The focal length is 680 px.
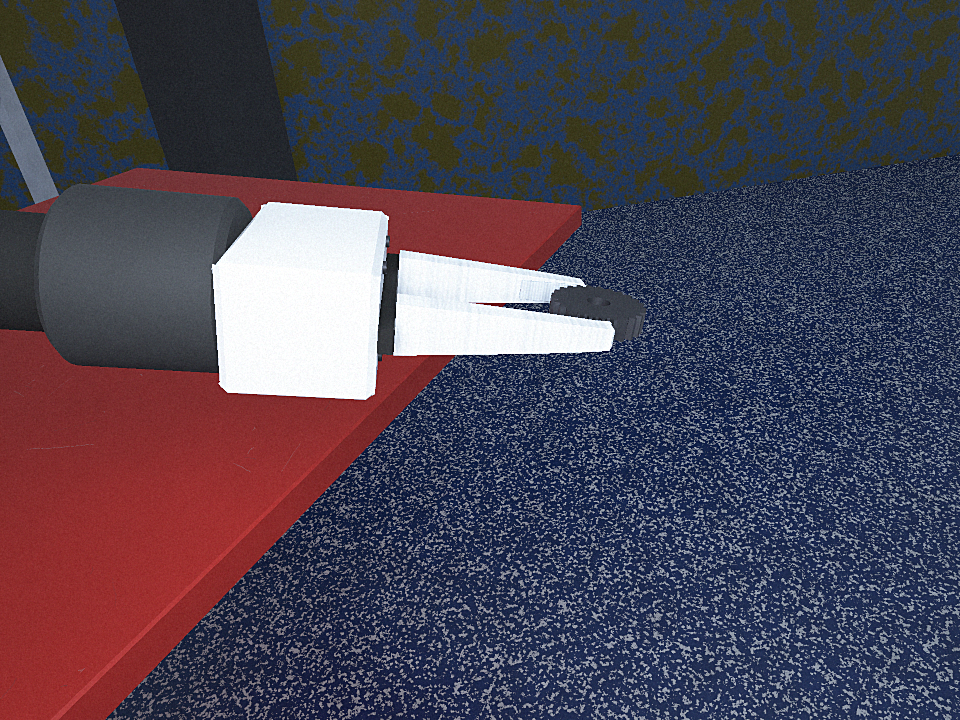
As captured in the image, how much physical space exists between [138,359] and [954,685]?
1306mm

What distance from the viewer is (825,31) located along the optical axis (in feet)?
9.206

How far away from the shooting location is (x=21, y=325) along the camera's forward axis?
0.831 ft

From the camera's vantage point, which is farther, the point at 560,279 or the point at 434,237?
the point at 434,237

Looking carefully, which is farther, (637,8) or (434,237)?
(637,8)

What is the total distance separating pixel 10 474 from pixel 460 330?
45.6cm

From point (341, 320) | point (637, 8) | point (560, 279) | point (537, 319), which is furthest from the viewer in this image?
point (637, 8)

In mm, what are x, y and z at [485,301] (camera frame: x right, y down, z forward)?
(2, -26, 306)

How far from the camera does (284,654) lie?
4.000 feet

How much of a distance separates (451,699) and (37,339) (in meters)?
0.824

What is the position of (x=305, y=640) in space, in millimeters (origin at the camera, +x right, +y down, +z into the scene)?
(-319, 513, 1240)

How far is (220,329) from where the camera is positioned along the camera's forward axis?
234 millimetres

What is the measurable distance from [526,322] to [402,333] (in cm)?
4.6

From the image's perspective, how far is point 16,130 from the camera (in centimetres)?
236.2

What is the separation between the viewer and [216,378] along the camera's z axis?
0.618 meters

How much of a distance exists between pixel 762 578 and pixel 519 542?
467mm

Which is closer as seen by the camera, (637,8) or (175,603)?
(175,603)

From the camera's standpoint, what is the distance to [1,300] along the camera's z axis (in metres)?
0.242

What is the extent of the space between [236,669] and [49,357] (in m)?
0.759

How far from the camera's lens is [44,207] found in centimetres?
112.8

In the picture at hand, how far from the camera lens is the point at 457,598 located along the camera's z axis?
1.292 m

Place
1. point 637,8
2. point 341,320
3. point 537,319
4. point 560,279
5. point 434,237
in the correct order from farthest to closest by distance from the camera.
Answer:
1. point 637,8
2. point 434,237
3. point 560,279
4. point 537,319
5. point 341,320

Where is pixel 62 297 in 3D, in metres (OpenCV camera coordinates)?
(-0.143, -0.021, 0.232)
